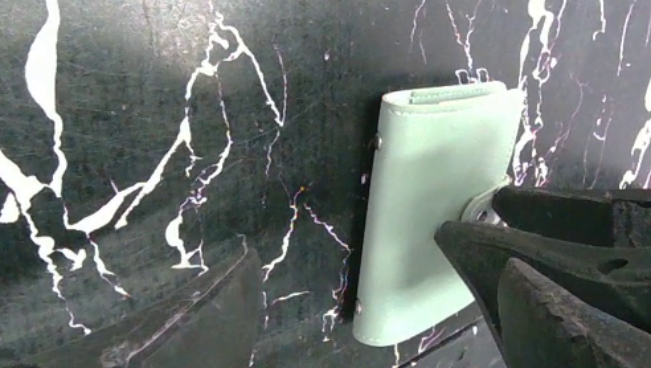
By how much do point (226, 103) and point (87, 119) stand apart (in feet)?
0.127

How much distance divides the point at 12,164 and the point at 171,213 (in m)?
0.045

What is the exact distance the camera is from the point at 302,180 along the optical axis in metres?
0.203

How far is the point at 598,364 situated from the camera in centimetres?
7.4

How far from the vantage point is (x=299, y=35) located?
17.9 cm

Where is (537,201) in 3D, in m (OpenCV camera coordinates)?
(0.087, 0.007, 0.226)

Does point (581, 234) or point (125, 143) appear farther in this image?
point (581, 234)

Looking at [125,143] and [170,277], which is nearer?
[125,143]

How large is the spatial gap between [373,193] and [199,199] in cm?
6.4

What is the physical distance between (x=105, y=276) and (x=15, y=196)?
0.116 ft

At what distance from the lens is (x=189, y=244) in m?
0.185

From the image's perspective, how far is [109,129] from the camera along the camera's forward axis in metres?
0.157

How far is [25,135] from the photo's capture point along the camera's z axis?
0.477 feet

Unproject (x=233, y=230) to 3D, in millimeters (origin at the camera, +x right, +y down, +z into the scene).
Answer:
(-30, 16, 193)

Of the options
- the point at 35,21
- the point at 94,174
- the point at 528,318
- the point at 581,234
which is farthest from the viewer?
the point at 581,234

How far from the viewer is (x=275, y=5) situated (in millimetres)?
171

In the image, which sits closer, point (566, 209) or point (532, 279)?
point (532, 279)

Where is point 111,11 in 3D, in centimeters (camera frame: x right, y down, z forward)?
(-5.2, -4.2, 14.6)

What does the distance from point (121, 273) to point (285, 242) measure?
5.7 cm

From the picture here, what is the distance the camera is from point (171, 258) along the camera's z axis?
18.3 centimetres

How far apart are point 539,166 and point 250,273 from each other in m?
0.210

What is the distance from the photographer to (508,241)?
0.633ft

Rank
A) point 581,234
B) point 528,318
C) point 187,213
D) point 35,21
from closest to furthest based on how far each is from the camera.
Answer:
point 528,318 < point 35,21 < point 187,213 < point 581,234
